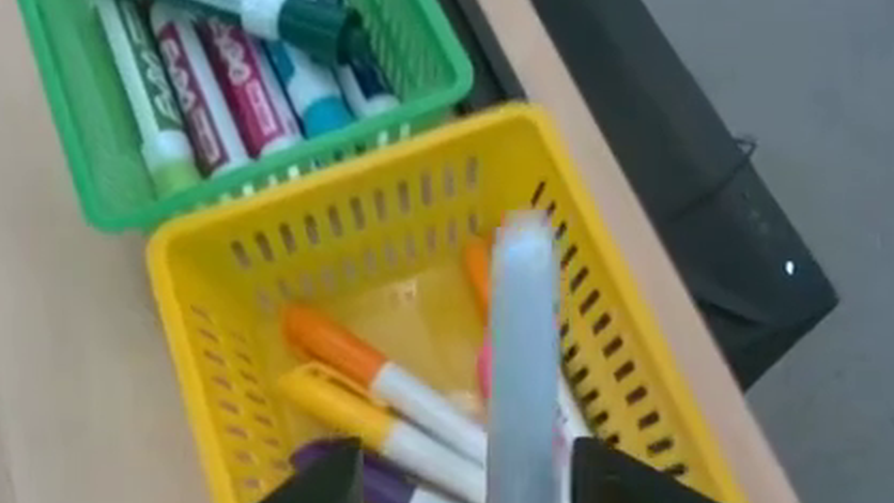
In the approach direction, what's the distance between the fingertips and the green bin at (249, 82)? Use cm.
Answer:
15.8 cm
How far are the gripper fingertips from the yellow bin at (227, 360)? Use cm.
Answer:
10.2 cm
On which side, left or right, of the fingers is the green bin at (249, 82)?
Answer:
left
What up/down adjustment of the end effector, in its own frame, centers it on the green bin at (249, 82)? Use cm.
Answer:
5.6 cm up
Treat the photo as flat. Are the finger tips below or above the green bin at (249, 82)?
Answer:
below
